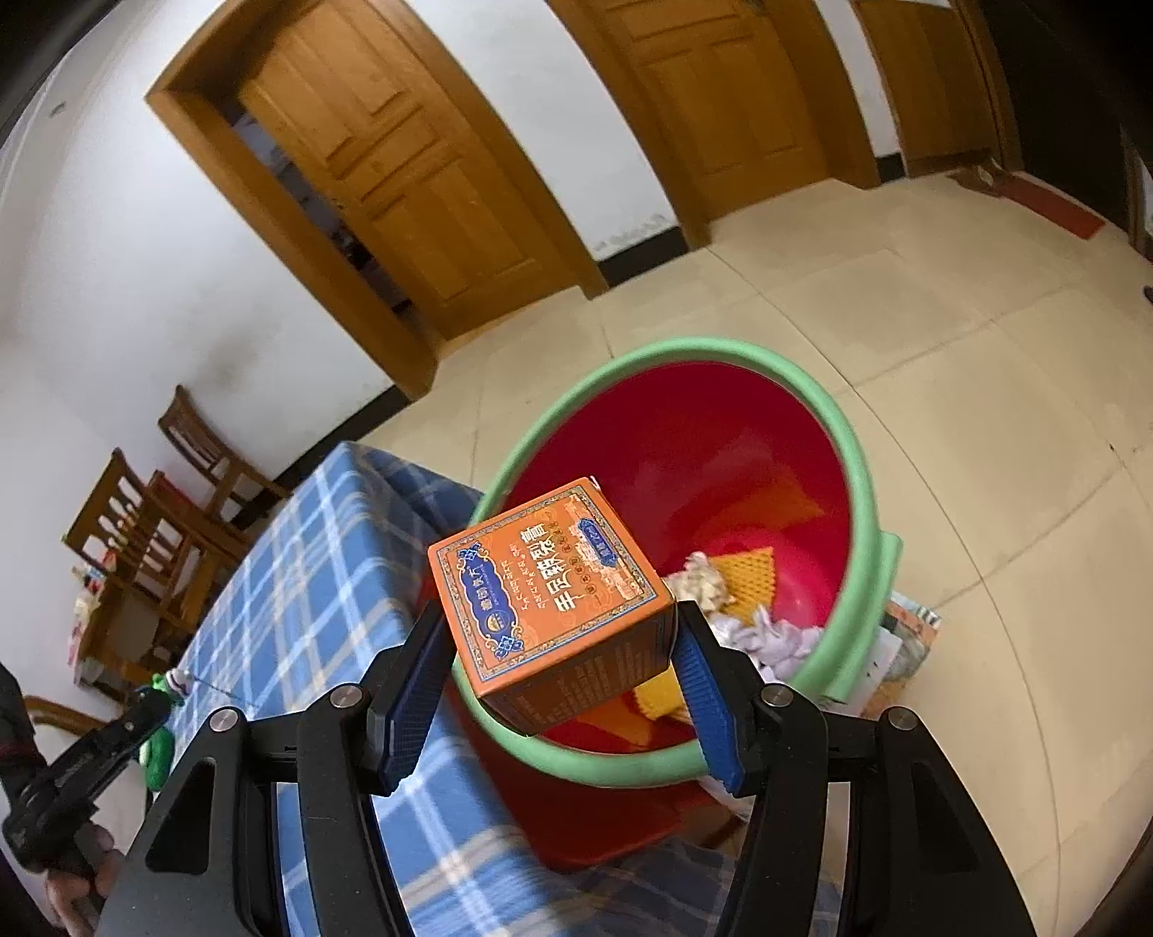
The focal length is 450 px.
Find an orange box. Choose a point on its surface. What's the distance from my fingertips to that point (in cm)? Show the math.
Where the fingertips would meet: pixel (570, 616), depth ≈ 12.9 cm
Orange box: pixel (558, 613), depth ≈ 9.4 cm
Forward = object depth - fingertip depth = 9.4 - 12.9 = -3.5 cm
Right of the fingertips ≈ -0.3 cm
Down from the fingertips ≈ -1.1 cm
Distance = sqrt(forward^2 + right^2 + down^2) = sqrt((-3.5)^2 + (-0.3)^2 + (-1.1)^2) = 3.7 cm
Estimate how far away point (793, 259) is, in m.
1.158
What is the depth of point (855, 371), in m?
0.813
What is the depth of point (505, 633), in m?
0.094
